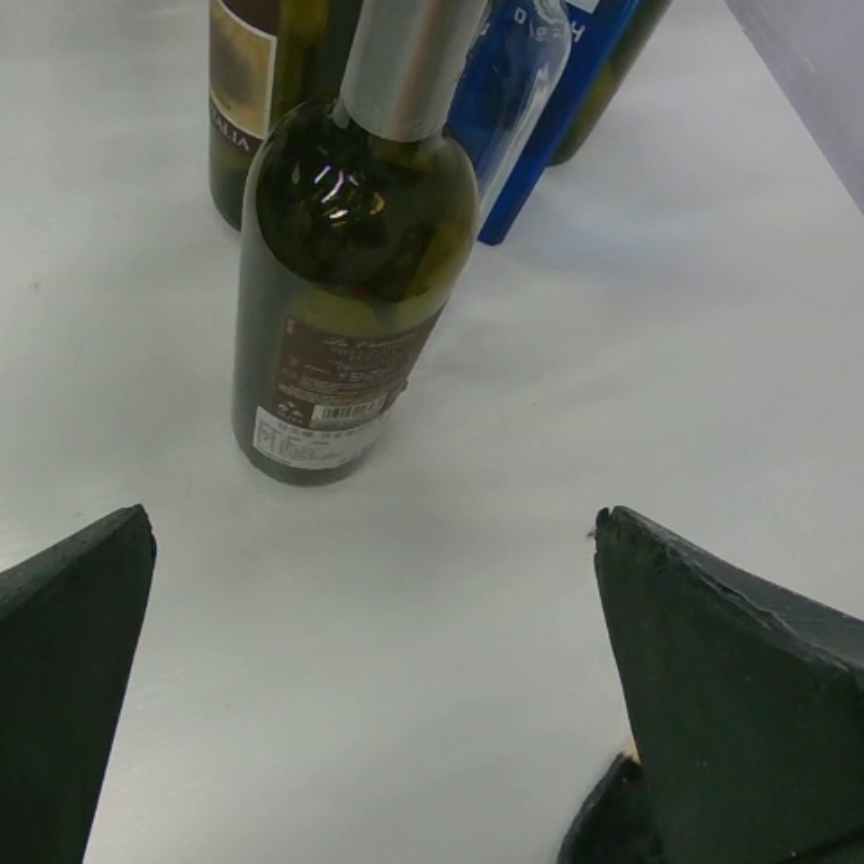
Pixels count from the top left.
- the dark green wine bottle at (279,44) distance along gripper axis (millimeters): 242
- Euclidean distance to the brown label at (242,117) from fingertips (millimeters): 273
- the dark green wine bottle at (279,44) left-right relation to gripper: left
